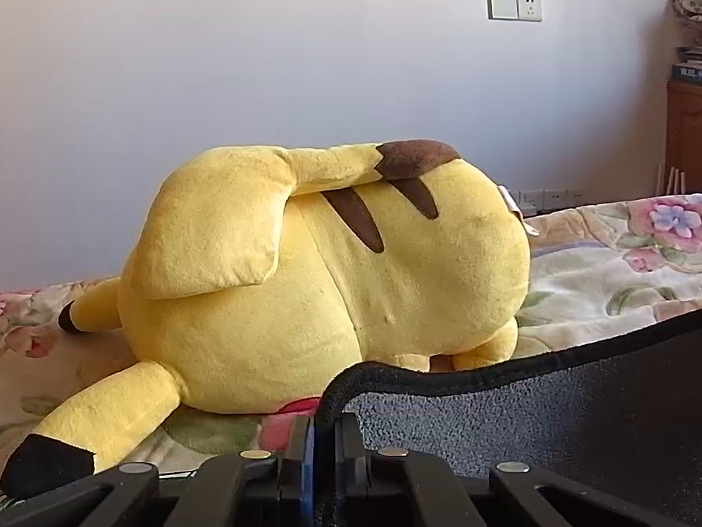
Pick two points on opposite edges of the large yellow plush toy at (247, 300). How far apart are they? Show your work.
Physical span: about 22.3 cm
Endpoints: (205, 152), (278, 408)
Apparent span = sqrt((278 - 205)^2 + (408 - 152)^2) = 266 px
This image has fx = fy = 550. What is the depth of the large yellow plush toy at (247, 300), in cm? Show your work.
Depth = focal length * physical span / apparent span = 550 * 22.3 / 266 = 46.1 cm
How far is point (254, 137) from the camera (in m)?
1.391
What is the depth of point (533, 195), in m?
1.554
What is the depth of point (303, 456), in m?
0.110
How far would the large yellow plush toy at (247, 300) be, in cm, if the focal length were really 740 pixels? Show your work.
Depth = focal length * physical span / apparent span = 740 * 22.3 / 266 = 62.0 cm
